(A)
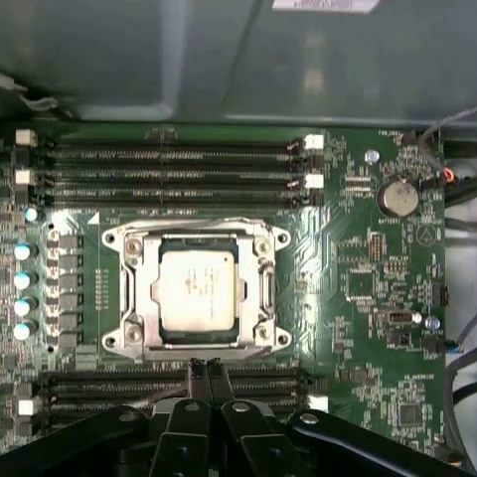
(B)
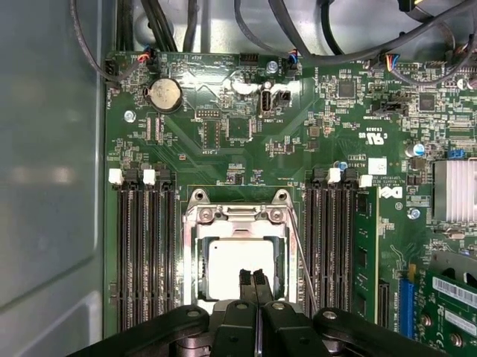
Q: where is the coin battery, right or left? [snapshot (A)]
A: Right.
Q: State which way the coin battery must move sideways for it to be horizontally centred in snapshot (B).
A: Right.
